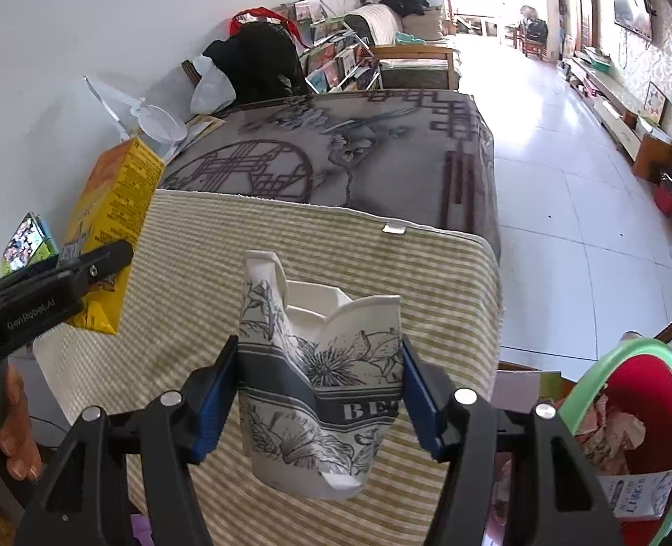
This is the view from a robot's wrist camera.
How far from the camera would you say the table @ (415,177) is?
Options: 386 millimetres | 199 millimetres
386 millimetres
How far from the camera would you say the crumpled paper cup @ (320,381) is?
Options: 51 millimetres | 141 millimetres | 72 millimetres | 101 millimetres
101 millimetres
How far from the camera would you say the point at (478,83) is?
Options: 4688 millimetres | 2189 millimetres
2189 millimetres
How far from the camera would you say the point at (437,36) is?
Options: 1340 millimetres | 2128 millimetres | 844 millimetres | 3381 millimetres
2128 millimetres
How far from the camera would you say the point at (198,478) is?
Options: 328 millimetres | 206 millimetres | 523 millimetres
206 millimetres
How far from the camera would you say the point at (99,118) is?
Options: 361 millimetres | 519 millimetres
519 millimetres
